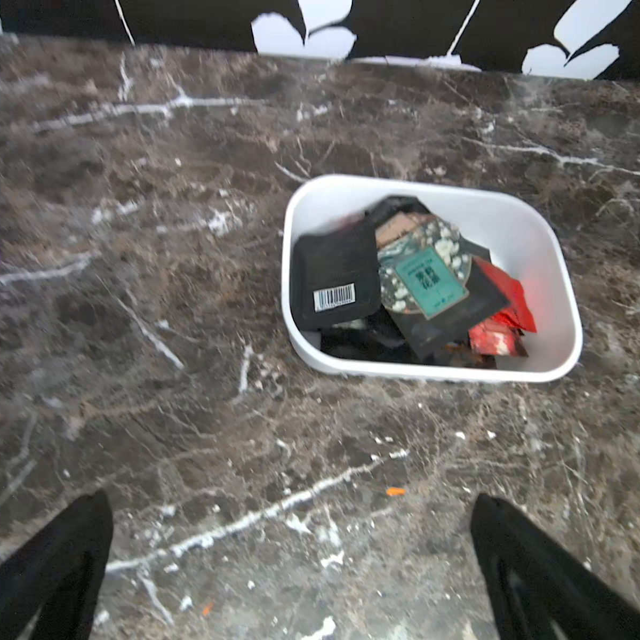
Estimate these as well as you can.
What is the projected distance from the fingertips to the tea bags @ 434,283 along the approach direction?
20.4 centimeters
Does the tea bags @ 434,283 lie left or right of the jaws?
right
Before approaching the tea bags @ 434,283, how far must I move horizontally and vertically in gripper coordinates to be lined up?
right 10.9 centimeters, down 2.4 centimeters
